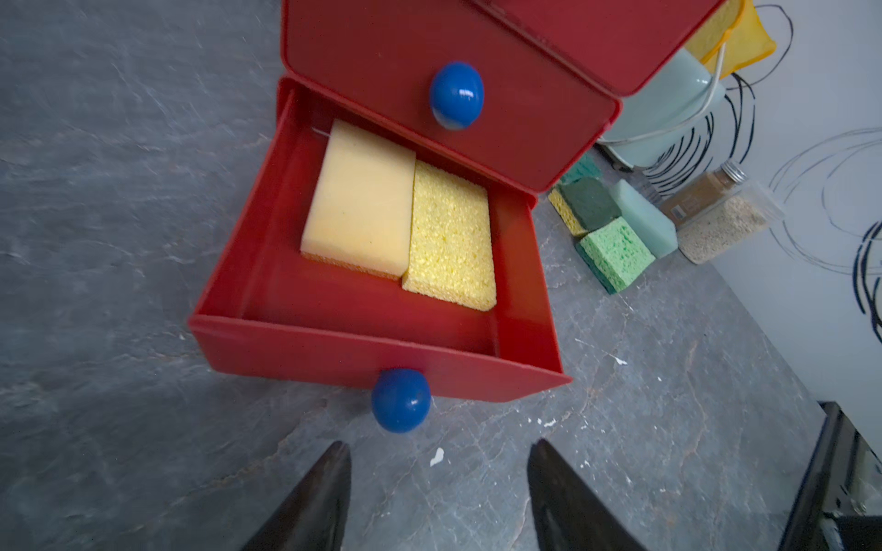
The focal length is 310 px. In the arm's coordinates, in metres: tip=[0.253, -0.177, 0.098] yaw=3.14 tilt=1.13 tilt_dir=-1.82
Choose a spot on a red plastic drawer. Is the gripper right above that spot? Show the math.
Red plastic drawer: at (319, 334)
Where the gripper would land: (356, 474)
Error right in the picture ≈ -0.039 m
Error up in the picture ≈ 0.040 m
Picture right, in the arm's axes = (cos(yaw), sin(yaw)) = (cos(3.14), sin(3.14)) = (-1.000, 0.002)
Picture up, in the arm's axes = (-sin(yaw), cos(yaw)) = (-0.002, -1.000)
Move = error right × picture right + error up × picture up = -0.039 × (-1.000, 0.002) + 0.040 × (-0.002, -1.000) = (0.039, -0.040) m
New position = tip + move = (0.253, -0.177) + (0.039, -0.040) = (0.292, -0.217) m
Length of the move = √(0.039² + (-0.040)²) = 0.056 m
Lined up (within 0.02 m)? 0.056 ≥ 0.02, so no
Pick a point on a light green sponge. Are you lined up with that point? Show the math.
Light green sponge: at (611, 249)
Where the gripper would land: (356, 474)
Error right in the picture ≈ 0.269 m
Error up in the picture ≈ 0.221 m
Picture right, in the arm's axes = (cos(yaw), sin(yaw)) = (cos(3.14), sin(3.14)) = (-1.000, 0.002)
Picture up, in the arm's axes = (-sin(yaw), cos(yaw)) = (-0.002, -1.000)
Move = error right × picture right + error up × picture up = 0.269 × (-1.000, 0.002) + 0.221 × (-0.002, -1.000) = (-0.269, -0.220) m
New position = tip + move = (0.253, -0.177) + (-0.269, -0.220) = (-0.016, -0.397) m
Length of the move = √((-0.269)² + (-0.220)²) = 0.348 m
Lined up (within 0.02 m)? 0.348 ≥ 0.02, so no
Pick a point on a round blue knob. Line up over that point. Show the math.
Round blue knob: at (457, 87)
Where the gripper would land: (356, 474)
Error right in the picture ≈ -0.002 m
Error up in the picture ≈ 0.156 m
Picture right, in the arm's axes = (cos(yaw), sin(yaw)) = (cos(3.14), sin(3.14)) = (-1.000, 0.002)
Picture up, in the arm's axes = (-sin(yaw), cos(yaw)) = (-0.002, -1.000)
Move = error right × picture right + error up × picture up = -0.002 × (-1.000, 0.002) + 0.156 × (-0.002, -1.000) = (0.002, -0.156) m
New position = tip + move = (0.253, -0.177) + (0.002, -0.156) = (0.255, -0.333) m
Length of the move = √(0.002² + (-0.156)²) = 0.156 m
Lined up already (within 0.02 m)? 0.156 ≥ 0.02, so no
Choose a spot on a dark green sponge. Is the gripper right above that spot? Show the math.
Dark green sponge: at (595, 209)
Where the gripper would land: (356, 474)
Error right in the picture ≈ 0.263 m
Error up in the picture ≈ 0.279 m
Picture right, in the arm's axes = (cos(yaw), sin(yaw)) = (cos(3.14), sin(3.14)) = (-1.000, 0.002)
Picture up, in the arm's axes = (-sin(yaw), cos(yaw)) = (-0.002, -1.000)
Move = error right × picture right + error up × picture up = 0.263 × (-1.000, 0.002) + 0.279 × (-0.002, -1.000) = (-0.264, -0.278) m
New position = tip + move = (0.253, -0.177) + (-0.264, -0.278) = (-0.011, -0.455) m
Length of the move = √((-0.264)² + (-0.278)²) = 0.383 m
Lined up (within 0.02 m)? 0.383 ≥ 0.02, so no
